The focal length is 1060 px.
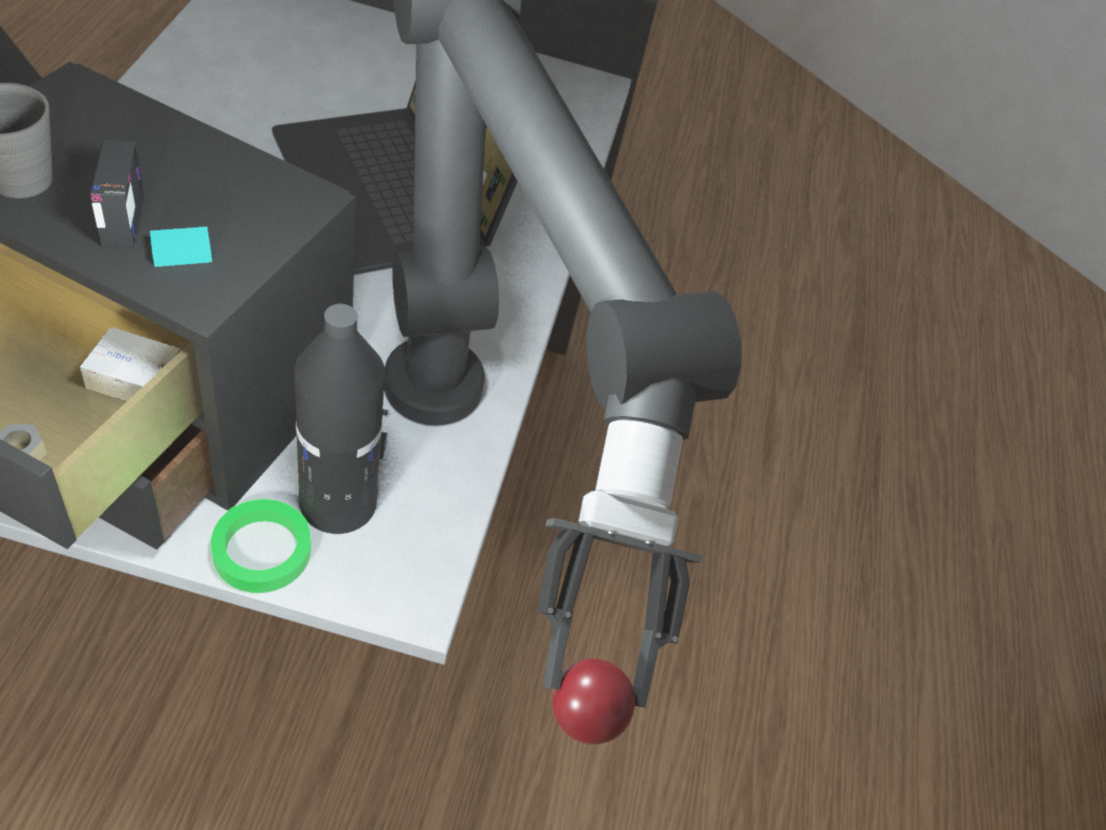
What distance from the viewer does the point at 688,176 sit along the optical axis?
9.556 ft

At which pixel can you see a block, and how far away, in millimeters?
(181,246), 1008 millimeters

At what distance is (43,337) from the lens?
1.102 m

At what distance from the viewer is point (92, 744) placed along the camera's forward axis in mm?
1713

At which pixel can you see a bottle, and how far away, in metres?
[338,425], 1.038 metres

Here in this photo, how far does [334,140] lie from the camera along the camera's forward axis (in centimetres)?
160.1

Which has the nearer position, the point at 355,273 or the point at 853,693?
the point at 355,273

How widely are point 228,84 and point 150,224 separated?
2.338 ft

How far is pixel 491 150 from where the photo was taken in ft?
4.843

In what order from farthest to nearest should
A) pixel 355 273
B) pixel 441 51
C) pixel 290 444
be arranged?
pixel 355 273, pixel 290 444, pixel 441 51

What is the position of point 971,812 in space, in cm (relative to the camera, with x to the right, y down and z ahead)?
(75.1, 71.1, 189.1)

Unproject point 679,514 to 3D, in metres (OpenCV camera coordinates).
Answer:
(0.263, 0.206, 2.194)

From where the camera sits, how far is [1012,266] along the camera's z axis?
2.903 m

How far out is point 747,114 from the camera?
10.330ft

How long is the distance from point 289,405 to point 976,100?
8.068 ft

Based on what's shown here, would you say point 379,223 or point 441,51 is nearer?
point 441,51

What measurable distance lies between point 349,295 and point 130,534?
1.165 feet

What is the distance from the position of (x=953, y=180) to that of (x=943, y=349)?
0.736 m

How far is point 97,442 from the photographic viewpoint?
92.7 cm
